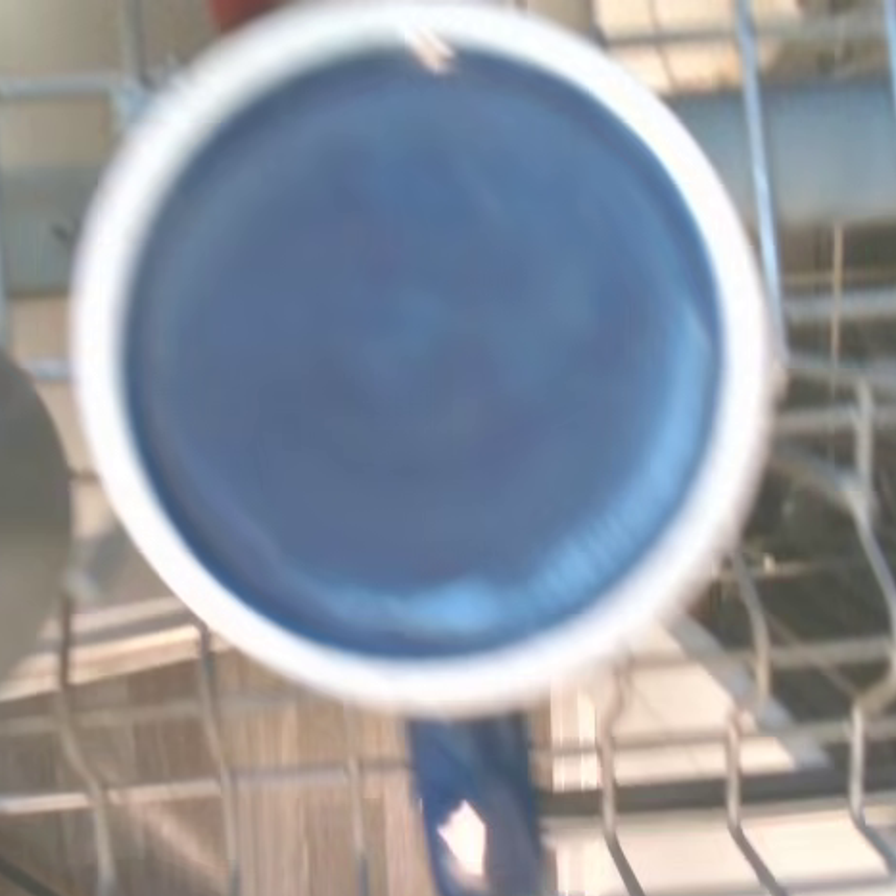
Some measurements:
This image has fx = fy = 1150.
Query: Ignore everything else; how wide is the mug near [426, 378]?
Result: 8.0cm
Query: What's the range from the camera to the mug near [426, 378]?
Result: 14.6cm
